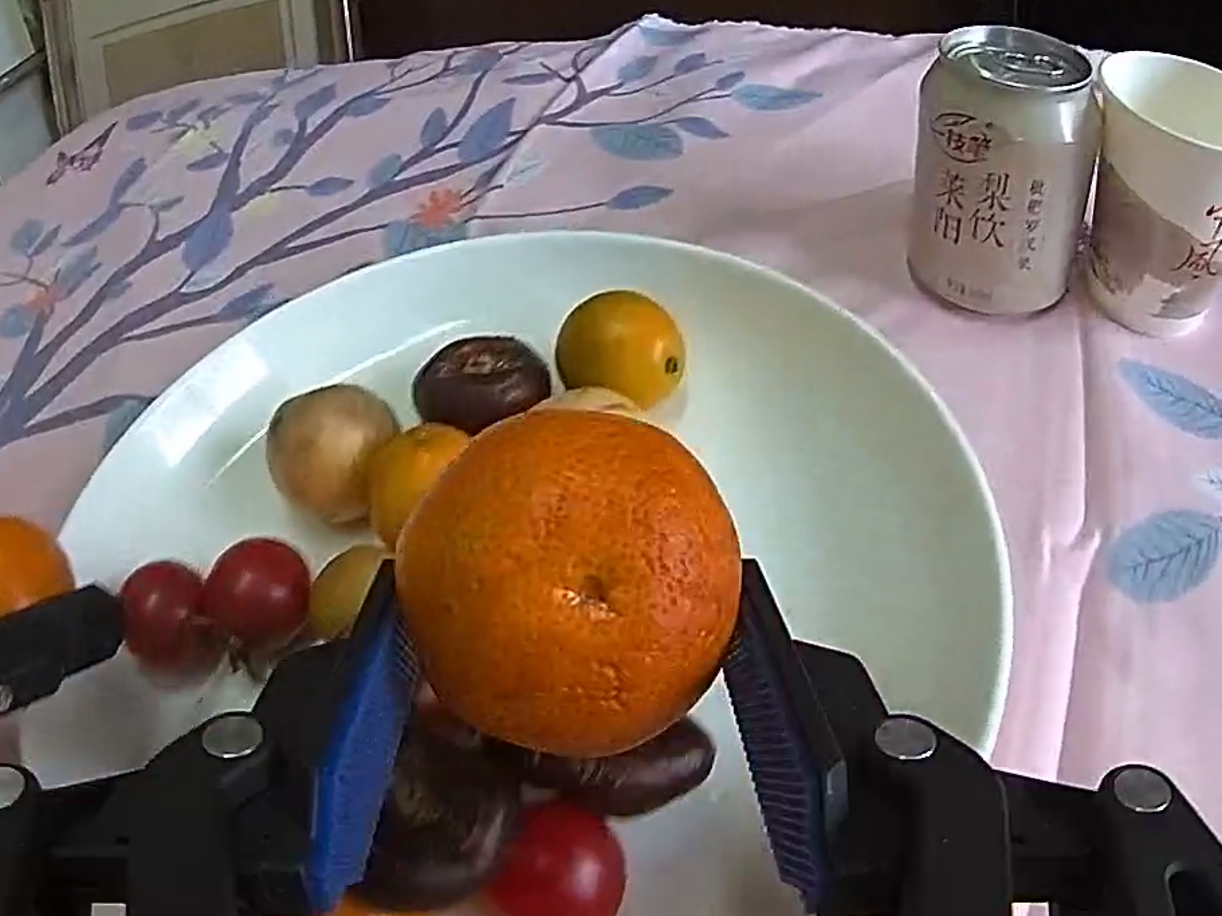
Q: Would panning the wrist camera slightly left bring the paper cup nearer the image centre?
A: No
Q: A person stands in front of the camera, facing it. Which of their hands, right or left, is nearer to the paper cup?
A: Left
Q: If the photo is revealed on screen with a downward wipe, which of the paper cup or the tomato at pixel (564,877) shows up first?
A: The paper cup
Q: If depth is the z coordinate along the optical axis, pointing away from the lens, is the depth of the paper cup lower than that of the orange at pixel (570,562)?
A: No
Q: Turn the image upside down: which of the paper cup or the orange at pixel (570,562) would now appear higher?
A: The orange
